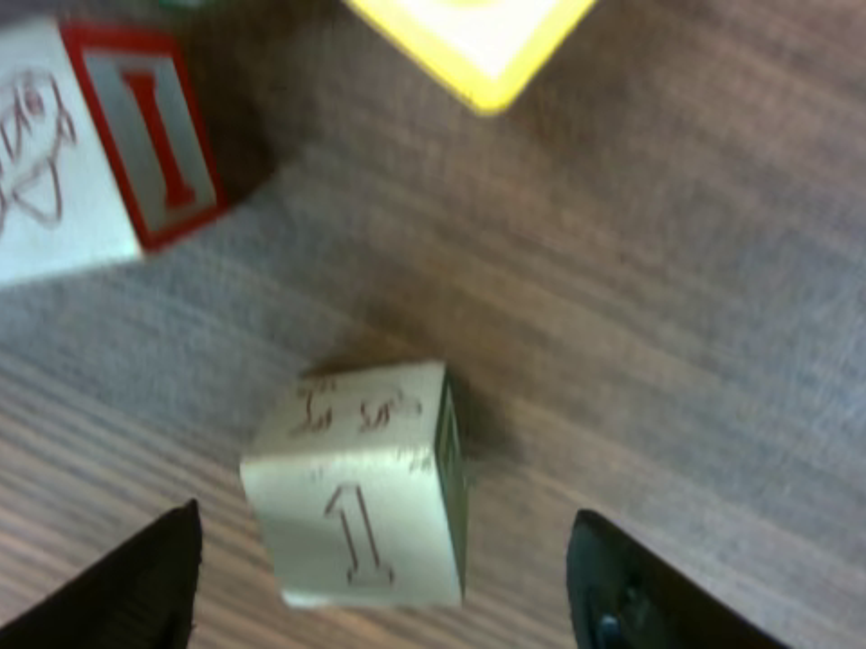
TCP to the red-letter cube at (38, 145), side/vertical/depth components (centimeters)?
4.2 centimetres to the left, 6.1 centimetres up, 0.2 centimetres forward.

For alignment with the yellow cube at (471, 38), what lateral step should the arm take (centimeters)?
0.9 centimetres to the right.

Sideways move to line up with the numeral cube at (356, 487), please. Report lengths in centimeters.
0.4 centimetres to the left.

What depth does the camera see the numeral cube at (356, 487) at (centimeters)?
8.4 centimetres.

